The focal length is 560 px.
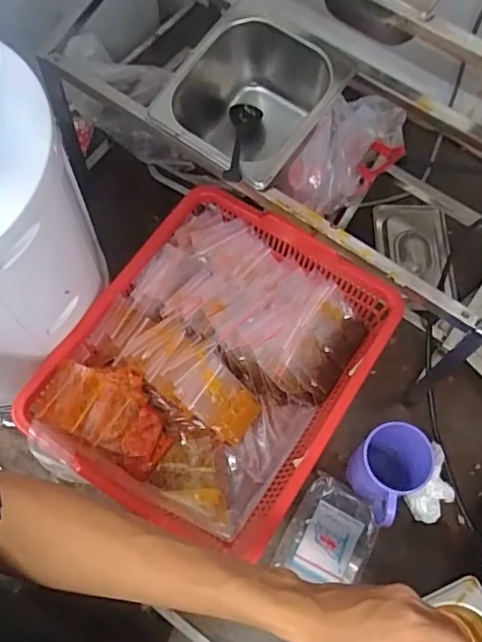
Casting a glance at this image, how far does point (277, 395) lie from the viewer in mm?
716

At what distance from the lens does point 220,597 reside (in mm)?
428

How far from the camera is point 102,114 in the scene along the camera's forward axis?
2.355 feet

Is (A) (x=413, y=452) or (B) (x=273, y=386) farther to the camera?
(B) (x=273, y=386)

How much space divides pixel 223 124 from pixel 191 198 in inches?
3.94

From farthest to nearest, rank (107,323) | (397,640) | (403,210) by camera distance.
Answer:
(403,210)
(107,323)
(397,640)

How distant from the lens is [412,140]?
89.2 centimetres

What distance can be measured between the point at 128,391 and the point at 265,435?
7.25 inches

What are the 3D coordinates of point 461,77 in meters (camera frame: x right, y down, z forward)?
(0.318, -0.350, 0.826)

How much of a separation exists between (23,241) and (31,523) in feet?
0.78

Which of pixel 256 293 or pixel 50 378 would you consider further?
pixel 256 293

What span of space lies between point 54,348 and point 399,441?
39.6 centimetres

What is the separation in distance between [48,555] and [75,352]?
0.29 meters

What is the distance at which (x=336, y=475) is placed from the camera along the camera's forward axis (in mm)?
693

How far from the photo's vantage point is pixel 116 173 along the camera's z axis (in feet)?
3.01

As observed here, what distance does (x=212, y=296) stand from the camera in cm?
70.6

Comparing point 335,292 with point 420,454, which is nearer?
point 420,454

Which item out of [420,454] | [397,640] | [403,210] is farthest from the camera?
[403,210]

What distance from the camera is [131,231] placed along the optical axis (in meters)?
1.04

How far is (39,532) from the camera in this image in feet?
1.31

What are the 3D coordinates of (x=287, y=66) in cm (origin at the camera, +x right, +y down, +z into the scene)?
(5.6, -30.5, 68.9)

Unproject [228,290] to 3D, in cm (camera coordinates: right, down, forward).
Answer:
(-1.6, -3.8, 71.8)

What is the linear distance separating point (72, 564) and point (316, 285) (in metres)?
0.45
